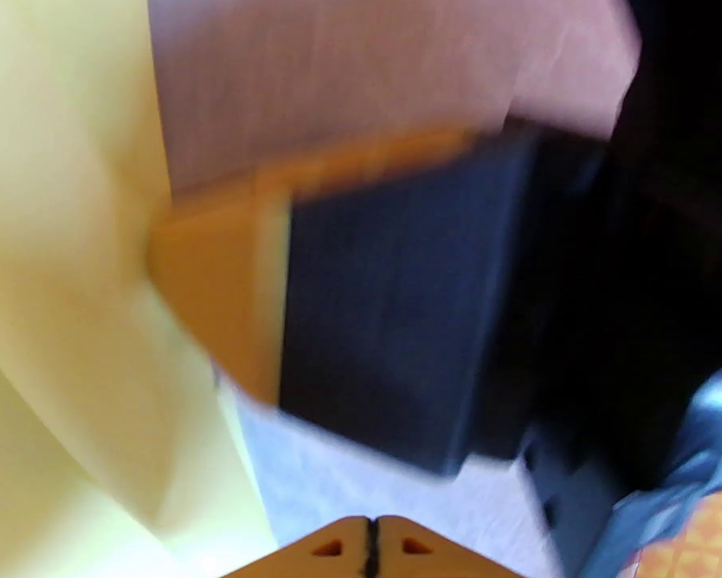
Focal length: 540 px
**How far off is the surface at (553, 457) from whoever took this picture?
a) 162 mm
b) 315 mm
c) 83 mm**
c

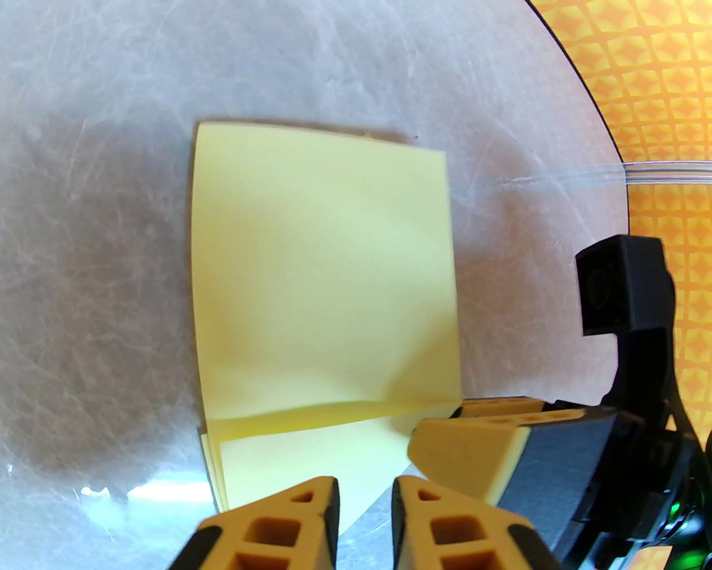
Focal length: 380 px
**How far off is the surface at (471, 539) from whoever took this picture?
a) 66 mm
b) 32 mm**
a

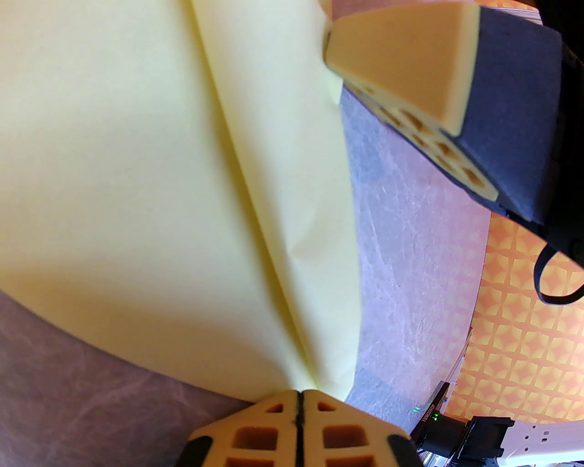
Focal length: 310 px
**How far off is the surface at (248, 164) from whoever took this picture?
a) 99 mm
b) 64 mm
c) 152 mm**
b

